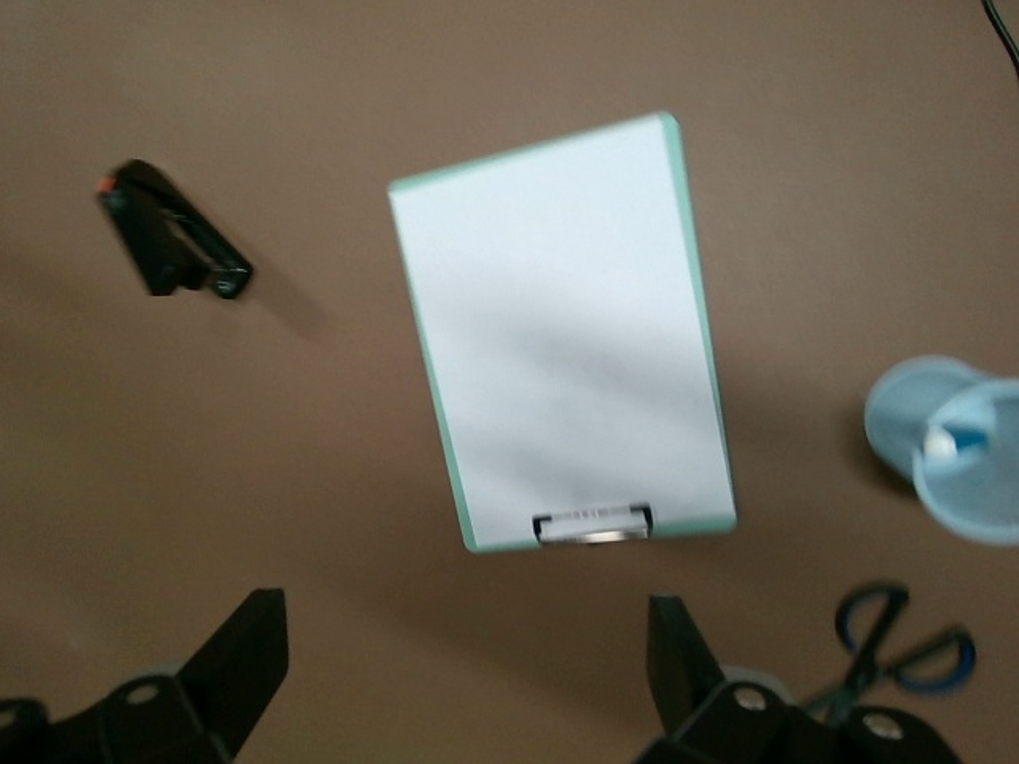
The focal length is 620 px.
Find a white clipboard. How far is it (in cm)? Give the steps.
Pixel: (550, 253)
Edges: (532, 147), (591, 542)
Apparent size = √((591 − 532)² + (542 − 147)²) = 399 px
Physical size ≈ 30.9 cm
Depth = focal length × physical size ÷ apparent size = 620 × 30.9 ÷ 399 = 48.0 cm
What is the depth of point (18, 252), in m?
0.575
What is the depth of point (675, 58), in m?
0.425
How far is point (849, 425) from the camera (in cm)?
44.1
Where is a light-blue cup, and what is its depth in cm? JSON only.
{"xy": [940, 417], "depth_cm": 33.8}
